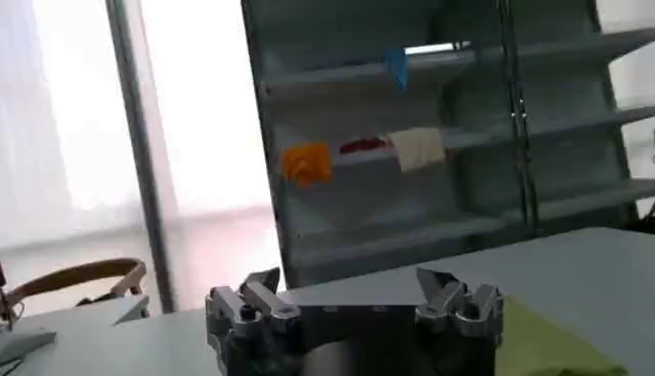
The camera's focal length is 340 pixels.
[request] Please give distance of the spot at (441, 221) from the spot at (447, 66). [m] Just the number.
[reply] 0.67
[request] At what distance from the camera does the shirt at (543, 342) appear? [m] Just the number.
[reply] 0.38
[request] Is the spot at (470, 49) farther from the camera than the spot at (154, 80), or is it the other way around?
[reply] spot at (154, 80)
